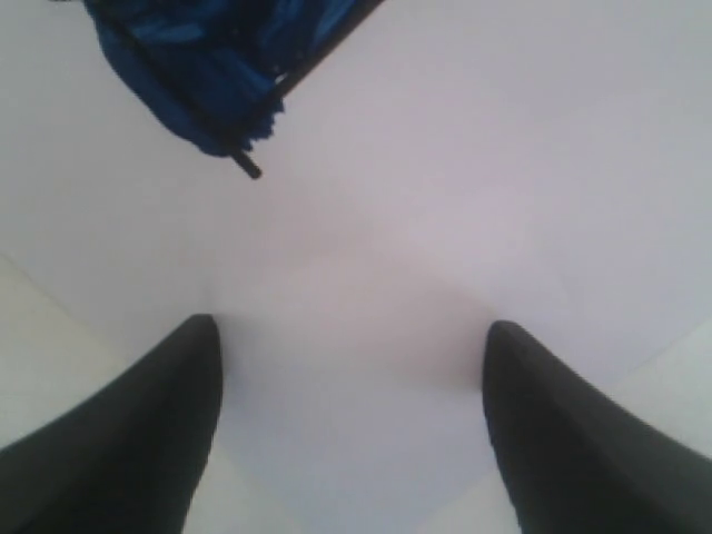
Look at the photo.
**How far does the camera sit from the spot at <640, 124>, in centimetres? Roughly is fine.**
Roughly 13 centimetres.

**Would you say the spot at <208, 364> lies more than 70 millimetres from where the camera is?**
Yes.

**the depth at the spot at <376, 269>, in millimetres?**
Roughly 132 millimetres.

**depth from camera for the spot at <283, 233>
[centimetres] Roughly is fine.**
Roughly 13 centimetres.

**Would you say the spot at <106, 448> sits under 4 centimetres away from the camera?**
No.

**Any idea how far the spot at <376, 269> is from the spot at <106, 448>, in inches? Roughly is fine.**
Roughly 3 inches.

